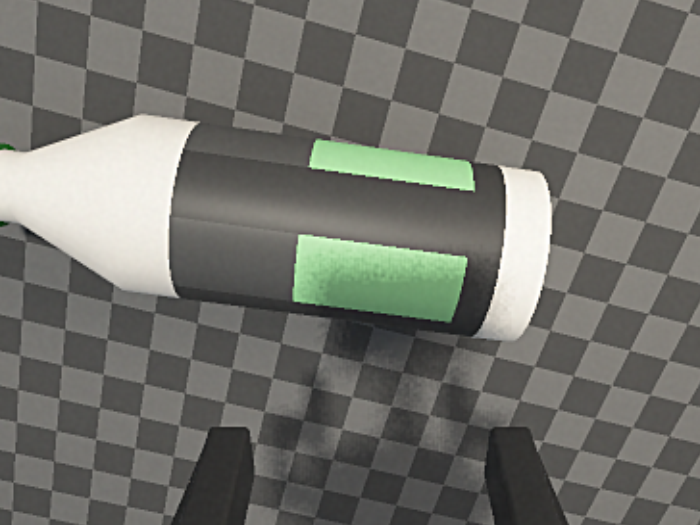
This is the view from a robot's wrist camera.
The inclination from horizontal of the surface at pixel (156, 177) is 35 deg.
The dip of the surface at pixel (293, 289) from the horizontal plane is 24 deg.
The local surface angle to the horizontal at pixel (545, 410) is 0 deg.
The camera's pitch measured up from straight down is 21 deg.
